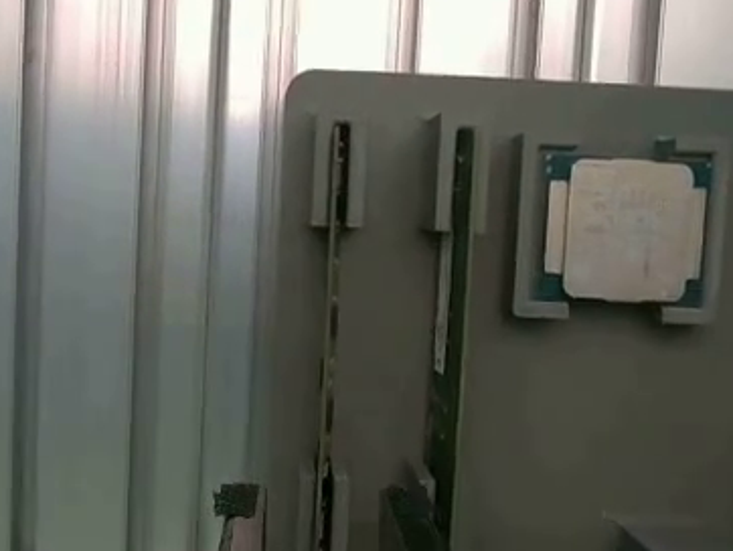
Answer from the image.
the depth at the spot at [584, 233]?
A. 6.1 inches
B. 9.9 inches
=> B
i need the depth for the spot at [29, 379]
A. 5.2 inches
B. 10.0 inches
=> B
Compute the norm of the vector from the spot at [468, 11] to the spot at [653, 270].
A. 6.1 inches
B. 9.3 inches
C. 4.0 inches
=> C
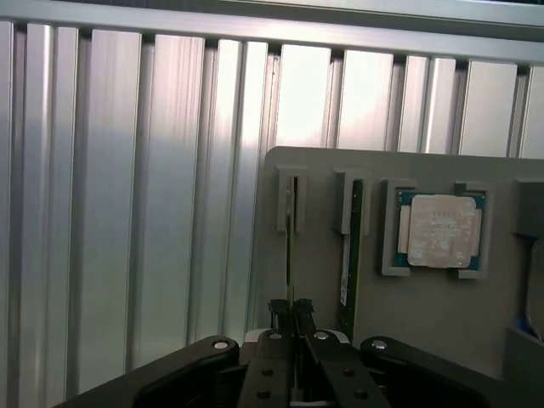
the depth at the spot at [22, 201]?
A. 3.1 inches
B. 8.5 inches
C. 5.1 inches
D. 14.1 inches
=> B
i need the depth for the spot at [30, 267]
A. 82.3 inches
B. 18.2 inches
C. 38.7 inches
D. 8.6 inches
=> D
Compute the norm of the vector from the spot at [301, 172] to the spot at [22, 201].
A. 4.3 inches
B. 7.1 inches
=> B
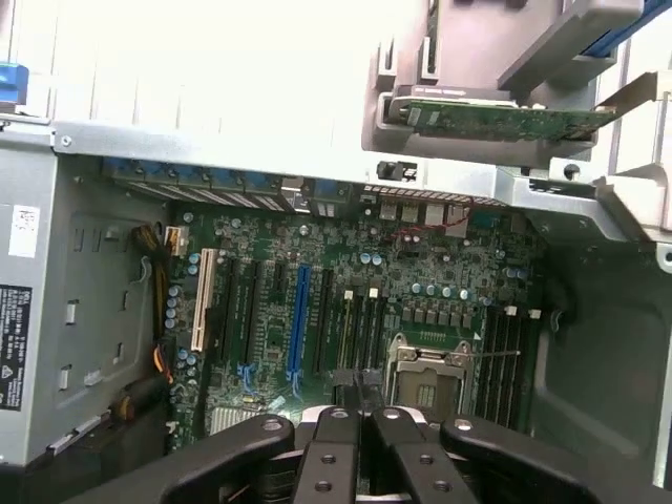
the depth at the spot at [406, 419]?
A. 4.3 inches
B. 2.8 inches
=> A
i need the depth for the spot at [211, 303]
A. 14.0 inches
B. 22.7 inches
C. 8.6 inches
=> A
Compute the norm of the vector from the spot at [263, 251] to the spot at [78, 474].
A. 25.7 inches
B. 7.8 inches
C. 11.6 inches
D. 17.2 inches
=> B
